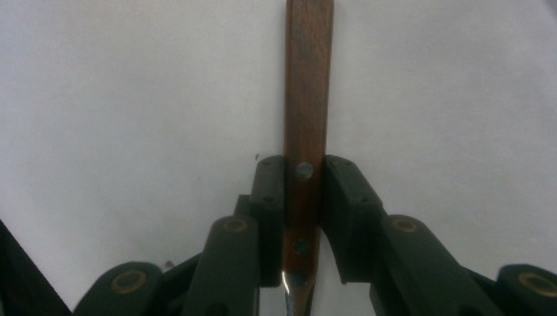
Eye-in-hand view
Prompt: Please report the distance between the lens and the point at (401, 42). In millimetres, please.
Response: approx. 108 millimetres

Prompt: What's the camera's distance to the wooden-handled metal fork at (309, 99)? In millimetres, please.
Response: approx. 84 millimetres

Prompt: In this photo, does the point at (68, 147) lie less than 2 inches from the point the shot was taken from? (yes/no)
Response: no

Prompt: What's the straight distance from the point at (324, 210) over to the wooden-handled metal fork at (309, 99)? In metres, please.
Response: approx. 0.034 metres

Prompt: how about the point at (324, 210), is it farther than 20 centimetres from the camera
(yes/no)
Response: no

